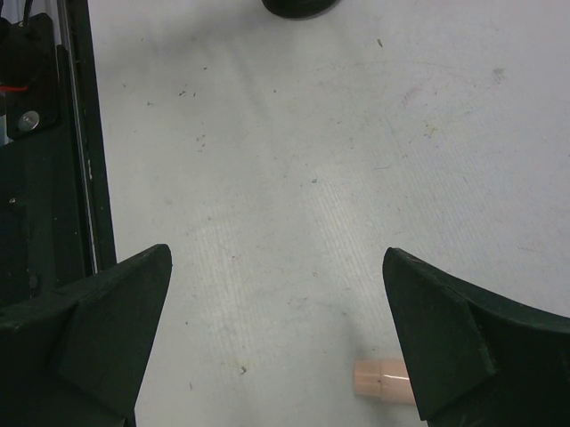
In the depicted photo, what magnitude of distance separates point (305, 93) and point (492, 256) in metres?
0.25

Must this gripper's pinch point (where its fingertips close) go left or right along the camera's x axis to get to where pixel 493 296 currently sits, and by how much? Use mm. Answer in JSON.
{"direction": "right", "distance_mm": 59}

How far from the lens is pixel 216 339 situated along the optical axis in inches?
12.61

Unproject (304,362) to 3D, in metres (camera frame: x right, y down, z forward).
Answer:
(0.018, 0.130, 0.302)

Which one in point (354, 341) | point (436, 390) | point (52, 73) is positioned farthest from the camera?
point (52, 73)

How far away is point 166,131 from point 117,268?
32.4 cm

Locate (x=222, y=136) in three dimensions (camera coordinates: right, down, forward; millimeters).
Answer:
(-68, -84, 392)

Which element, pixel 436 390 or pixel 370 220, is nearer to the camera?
pixel 436 390

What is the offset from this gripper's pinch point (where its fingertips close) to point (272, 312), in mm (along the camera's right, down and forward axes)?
(-6, 73, 171)

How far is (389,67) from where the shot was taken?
0.39 metres

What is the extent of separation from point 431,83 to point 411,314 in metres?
0.33

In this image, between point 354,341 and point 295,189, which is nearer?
point 354,341

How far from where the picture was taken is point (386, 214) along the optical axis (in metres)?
0.33

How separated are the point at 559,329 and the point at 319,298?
26.1cm

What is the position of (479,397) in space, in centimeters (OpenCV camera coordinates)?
(4.5, 4.2, 7.9)

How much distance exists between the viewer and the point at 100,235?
380 millimetres

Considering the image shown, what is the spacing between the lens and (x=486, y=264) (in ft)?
1.00

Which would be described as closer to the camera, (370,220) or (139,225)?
(370,220)

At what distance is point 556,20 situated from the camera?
37.2 centimetres

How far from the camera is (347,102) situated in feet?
1.25

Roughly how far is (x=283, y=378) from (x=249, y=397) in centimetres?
3.3

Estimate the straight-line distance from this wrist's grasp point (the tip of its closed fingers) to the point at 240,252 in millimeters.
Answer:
200

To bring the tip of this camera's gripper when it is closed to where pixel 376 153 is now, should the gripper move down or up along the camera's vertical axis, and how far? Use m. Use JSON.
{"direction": "up", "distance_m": 0.078}

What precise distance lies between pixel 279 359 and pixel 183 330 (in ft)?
0.31

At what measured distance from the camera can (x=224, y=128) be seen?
1.293ft

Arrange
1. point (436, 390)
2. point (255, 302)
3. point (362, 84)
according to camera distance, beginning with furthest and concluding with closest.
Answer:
point (362, 84)
point (255, 302)
point (436, 390)

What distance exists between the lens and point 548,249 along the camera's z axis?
300 mm
